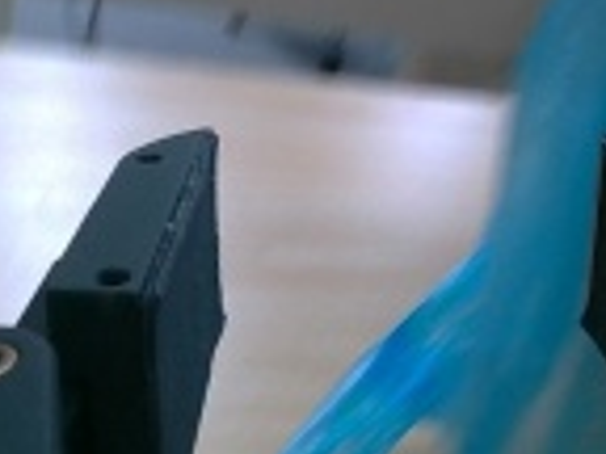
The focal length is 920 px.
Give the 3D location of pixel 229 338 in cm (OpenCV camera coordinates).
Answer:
(-2.4, 3.6, 30.2)

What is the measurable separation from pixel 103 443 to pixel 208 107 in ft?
1.311

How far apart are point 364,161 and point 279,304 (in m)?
0.149

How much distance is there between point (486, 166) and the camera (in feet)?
1.614

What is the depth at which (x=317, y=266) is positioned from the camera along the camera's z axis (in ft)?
1.170

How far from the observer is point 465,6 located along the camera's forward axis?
6.303 feet

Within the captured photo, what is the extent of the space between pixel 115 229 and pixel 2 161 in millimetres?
301

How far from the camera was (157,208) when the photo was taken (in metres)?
0.085

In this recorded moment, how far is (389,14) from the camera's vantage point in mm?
1861

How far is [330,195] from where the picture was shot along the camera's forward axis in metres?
0.413

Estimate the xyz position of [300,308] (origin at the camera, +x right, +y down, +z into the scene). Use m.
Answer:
(0.000, 0.029, 0.329)

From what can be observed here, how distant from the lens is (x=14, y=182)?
35.2cm

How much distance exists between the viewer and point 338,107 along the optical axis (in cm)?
51.5

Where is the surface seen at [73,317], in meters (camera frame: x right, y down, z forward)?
(-0.018, 0.007, 0.074)

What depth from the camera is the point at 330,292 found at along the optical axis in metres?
0.343

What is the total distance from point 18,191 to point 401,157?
0.670 feet

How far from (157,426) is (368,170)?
376mm

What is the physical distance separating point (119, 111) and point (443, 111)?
0.210 metres
